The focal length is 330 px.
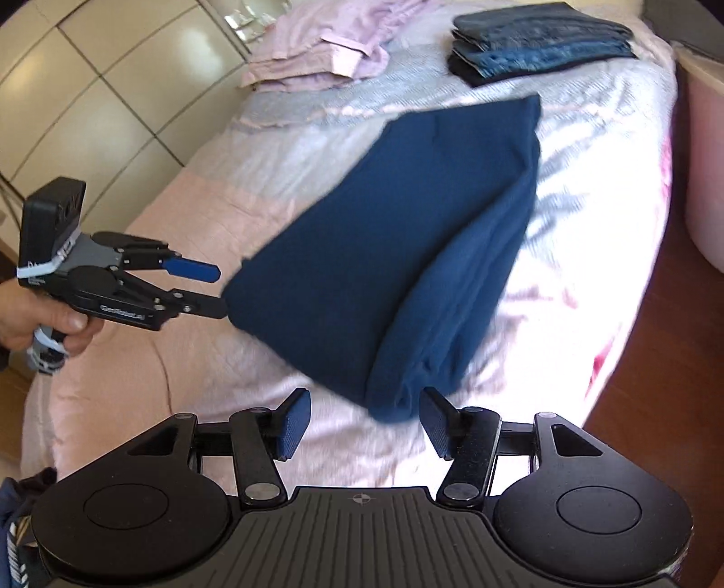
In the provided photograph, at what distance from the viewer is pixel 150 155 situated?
5.338 ft

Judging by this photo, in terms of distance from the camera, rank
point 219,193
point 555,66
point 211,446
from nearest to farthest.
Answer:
1. point 211,446
2. point 555,66
3. point 219,193

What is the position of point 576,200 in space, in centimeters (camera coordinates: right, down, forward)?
(23.5, -12.3, 28.9)

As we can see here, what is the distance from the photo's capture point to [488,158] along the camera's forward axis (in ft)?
1.03

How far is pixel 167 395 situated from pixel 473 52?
76.3 centimetres

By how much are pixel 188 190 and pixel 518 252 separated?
1.02 m

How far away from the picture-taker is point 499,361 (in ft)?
0.87

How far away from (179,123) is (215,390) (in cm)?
201.3

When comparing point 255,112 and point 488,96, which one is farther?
point 255,112

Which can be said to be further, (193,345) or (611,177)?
(193,345)

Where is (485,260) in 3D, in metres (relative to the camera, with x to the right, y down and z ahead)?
(0.110, -0.047, 0.271)

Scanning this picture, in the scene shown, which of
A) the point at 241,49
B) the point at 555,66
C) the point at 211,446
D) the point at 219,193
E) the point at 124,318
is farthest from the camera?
the point at 241,49

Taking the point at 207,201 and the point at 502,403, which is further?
the point at 207,201

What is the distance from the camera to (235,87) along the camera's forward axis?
5.533 feet

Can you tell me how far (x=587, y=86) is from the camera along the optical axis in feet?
1.09

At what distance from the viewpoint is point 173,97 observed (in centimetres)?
151.4

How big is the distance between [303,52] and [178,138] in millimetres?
1381

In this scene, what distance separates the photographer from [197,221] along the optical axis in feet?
2.44

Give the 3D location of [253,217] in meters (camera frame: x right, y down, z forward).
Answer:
(-0.195, -0.183, 0.595)

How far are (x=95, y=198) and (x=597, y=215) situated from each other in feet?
7.78

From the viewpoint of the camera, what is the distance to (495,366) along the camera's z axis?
26.6cm

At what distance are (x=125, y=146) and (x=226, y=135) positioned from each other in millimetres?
1123

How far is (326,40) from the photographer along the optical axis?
656 mm
